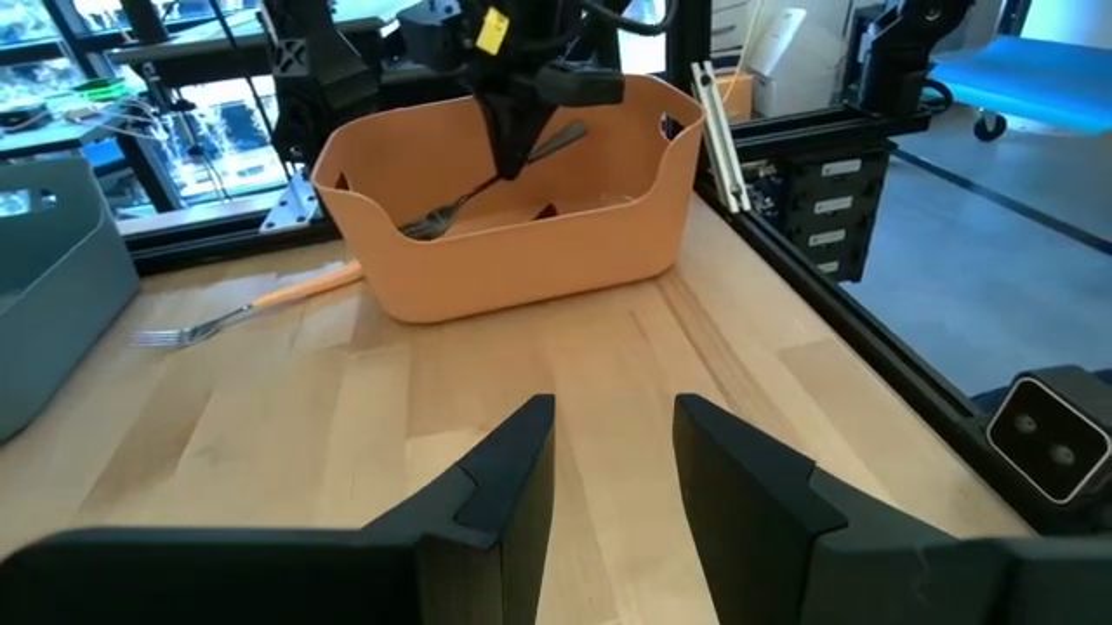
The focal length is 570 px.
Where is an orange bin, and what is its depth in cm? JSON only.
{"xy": [403, 162], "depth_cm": 49.0}
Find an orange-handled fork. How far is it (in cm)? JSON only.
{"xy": [183, 337], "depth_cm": 44.8}
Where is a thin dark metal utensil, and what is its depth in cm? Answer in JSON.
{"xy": [442, 217], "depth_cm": 52.2}
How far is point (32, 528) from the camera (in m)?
0.310
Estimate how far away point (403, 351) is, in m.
0.403
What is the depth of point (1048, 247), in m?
1.851
